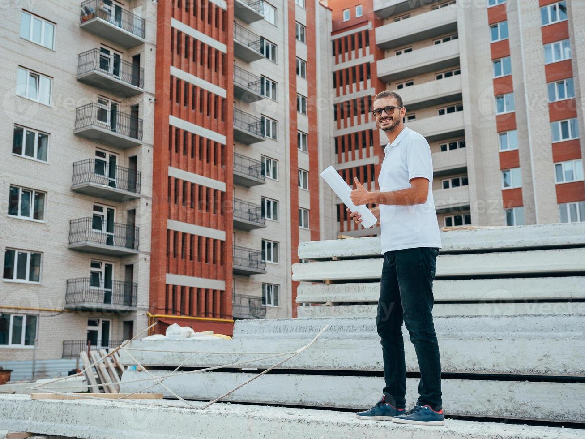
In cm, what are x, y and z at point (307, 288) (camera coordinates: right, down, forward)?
(19, 86, 778)

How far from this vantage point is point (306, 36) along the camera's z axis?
47692mm

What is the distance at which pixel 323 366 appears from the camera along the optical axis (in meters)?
5.17

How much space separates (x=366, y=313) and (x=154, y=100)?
93.2ft

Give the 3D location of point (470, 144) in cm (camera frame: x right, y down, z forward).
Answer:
(1166, -495, 4073)

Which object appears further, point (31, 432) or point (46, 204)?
point (46, 204)

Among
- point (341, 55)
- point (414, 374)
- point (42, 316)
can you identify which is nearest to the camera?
point (414, 374)

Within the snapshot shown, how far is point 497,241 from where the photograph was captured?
674 cm

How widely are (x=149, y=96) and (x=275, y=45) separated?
46.3 ft

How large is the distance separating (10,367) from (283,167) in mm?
23129

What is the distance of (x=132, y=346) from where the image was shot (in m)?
7.00

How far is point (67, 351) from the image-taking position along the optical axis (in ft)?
89.0

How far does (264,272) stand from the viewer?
38.3 metres

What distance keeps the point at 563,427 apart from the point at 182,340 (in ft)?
13.0

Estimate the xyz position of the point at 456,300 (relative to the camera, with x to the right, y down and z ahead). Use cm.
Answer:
(179, 88, 675)

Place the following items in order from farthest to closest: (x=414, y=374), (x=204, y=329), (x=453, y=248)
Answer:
(x=204, y=329) > (x=453, y=248) > (x=414, y=374)

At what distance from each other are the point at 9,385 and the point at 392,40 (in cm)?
3669

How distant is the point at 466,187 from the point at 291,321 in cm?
3636

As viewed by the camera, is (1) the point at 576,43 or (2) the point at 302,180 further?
(2) the point at 302,180

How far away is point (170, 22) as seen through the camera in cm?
3438

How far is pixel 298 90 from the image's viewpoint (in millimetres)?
45877

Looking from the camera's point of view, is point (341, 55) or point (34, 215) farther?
point (341, 55)

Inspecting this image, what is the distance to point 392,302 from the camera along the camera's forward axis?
14.7 ft
